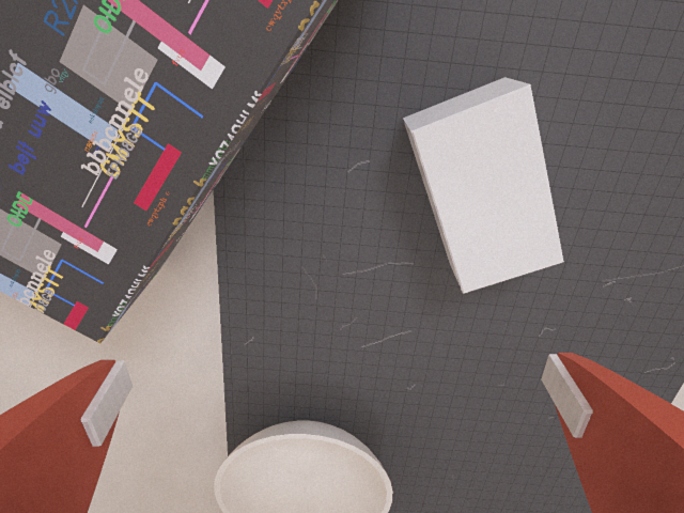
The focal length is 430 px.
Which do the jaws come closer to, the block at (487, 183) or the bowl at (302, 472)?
The block is nearest.
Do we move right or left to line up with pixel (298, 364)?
left
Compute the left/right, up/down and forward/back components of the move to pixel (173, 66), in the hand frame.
To get to pixel (173, 66): 4.0 centimeters left, 6.7 centimeters up and 3.5 centimeters forward.
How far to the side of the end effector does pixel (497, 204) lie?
Roughly 5.6 centimeters right for pixel (497, 204).
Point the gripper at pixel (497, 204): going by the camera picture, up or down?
Up from the camera's view.
